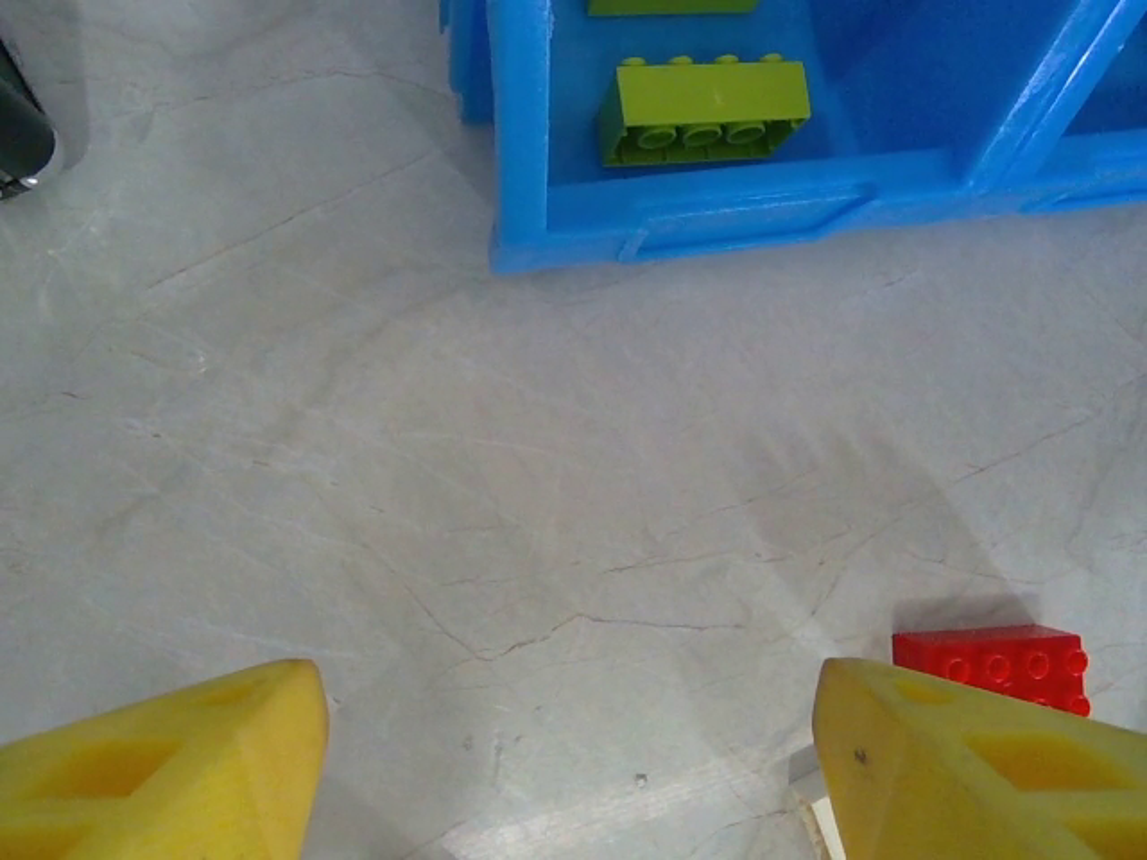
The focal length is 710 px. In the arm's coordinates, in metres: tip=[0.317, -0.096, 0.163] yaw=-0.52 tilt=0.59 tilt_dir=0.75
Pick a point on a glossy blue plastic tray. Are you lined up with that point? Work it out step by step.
Glossy blue plastic tray: at (957, 108)
Where the gripper would land: (481, 585)
Offset right in the picture ~ 0.136 m
Offset up in the picture ~ 0.143 m
Picture right, in the arm's axes = (cos(yaw), sin(yaw)) = (cos(-0.52), sin(-0.52)) = (0.868, -0.497)
Picture up, in the arm's axes = (-sin(yaw), cos(yaw)) = (0.497, 0.868)
Move = offset right * picture right + offset up * picture up = 0.136 * (0.868, -0.497) + 0.143 * (0.497, 0.868) = (0.189, 0.057) m
Goal = tip + move = (0.317, -0.096) + (0.189, 0.057) = (0.506, -0.039) m
Distance to move = sqrt(0.189**2 + 0.057**2) = 0.197 m
Lined up (within 0.02 m)? 0.197 >= 0.02, so no
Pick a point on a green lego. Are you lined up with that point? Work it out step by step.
Green lego: at (683, 111)
Where the gripper would land: (481, 585)
Offset right in the picture ~ 0.060 m
Offset up in the picture ~ 0.151 m
Picture right, in the arm's axes = (cos(yaw), sin(yaw)) = (cos(-0.52), sin(-0.52)) = (0.868, -0.497)
Picture up, in the arm's axes = (-sin(yaw), cos(yaw)) = (0.497, 0.868)
Move = offset right * picture right + offset up * picture up = 0.060 * (0.868, -0.497) + 0.151 * (0.497, 0.868) = (0.127, 0.101) m
Goal = tip + move = (0.317, -0.096) + (0.127, 0.101) = (0.444, 0.005) m
Distance to move = sqrt(0.127**2 + 0.101**2) = 0.162 m
Lined up (within 0.02 m)? 0.162 >= 0.02, so no
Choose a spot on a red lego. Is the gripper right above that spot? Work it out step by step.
Red lego: at (1033, 663)
Where the gripper would land: (481, 585)
Offset right in the picture ~ 0.193 m
Offset up in the picture ~ -0.031 m
Picture right, in the arm's axes = (cos(yaw), sin(yaw)) = (cos(-0.52), sin(-0.52)) = (0.868, -0.497)
Picture up, in the arm's axes = (-sin(yaw), cos(yaw)) = (0.497, 0.868)
Move = offset right * picture right + offset up * picture up = 0.193 * (0.868, -0.497) + (-0.031) * (0.497, 0.868) = (0.152, -0.123) m
Goal = tip + move = (0.317, -0.096) + (0.152, -0.123) = (0.469, -0.219) m
Distance to move = sqrt(0.152**2 + (-0.123)**2) = 0.196 m
Lined up (within 0.02 m)? 0.196 >= 0.02, so no
